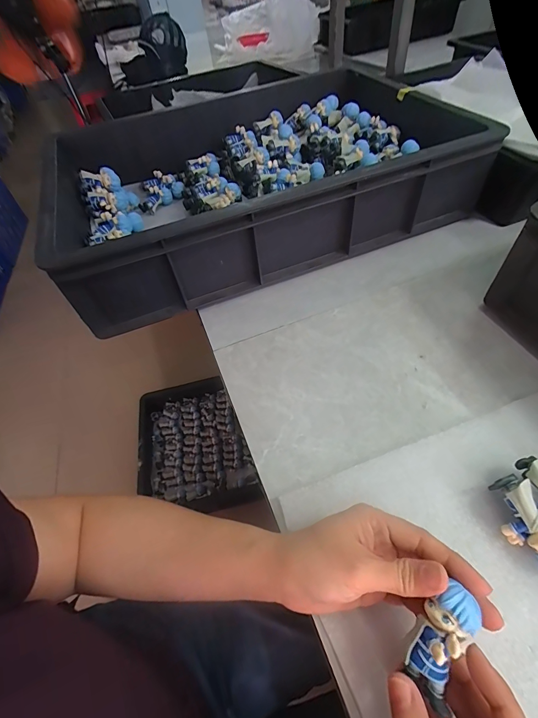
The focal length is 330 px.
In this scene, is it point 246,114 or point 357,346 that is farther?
point 246,114

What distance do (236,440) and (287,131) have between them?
833 millimetres

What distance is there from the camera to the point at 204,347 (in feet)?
5.272

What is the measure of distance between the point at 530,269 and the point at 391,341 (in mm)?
151

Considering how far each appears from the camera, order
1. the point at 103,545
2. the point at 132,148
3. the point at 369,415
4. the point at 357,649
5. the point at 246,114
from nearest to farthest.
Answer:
the point at 357,649 < the point at 103,545 < the point at 369,415 < the point at 132,148 < the point at 246,114

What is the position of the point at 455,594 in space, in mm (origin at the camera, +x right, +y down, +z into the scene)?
(104, 132, 184)

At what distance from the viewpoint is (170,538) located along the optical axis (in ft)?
0.834

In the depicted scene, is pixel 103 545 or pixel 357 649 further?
pixel 103 545

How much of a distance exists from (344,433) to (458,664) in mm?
171

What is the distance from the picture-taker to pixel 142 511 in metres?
0.274

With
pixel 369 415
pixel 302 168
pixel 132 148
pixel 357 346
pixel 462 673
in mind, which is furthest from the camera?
pixel 132 148

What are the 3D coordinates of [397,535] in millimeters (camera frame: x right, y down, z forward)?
(85, 116, 215)

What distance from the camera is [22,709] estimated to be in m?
0.155

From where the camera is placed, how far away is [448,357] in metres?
0.363

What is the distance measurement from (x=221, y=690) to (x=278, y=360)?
355mm

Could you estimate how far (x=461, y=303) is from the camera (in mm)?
412

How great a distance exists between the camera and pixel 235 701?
355 millimetres

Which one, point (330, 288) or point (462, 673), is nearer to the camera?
point (462, 673)

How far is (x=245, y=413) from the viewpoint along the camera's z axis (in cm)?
33.9

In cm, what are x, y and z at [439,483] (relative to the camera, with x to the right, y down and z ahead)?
(14.6, 10.7, 28.1)

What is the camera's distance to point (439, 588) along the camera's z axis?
18.5 cm

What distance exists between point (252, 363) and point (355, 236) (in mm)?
236

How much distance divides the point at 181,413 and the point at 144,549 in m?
0.932
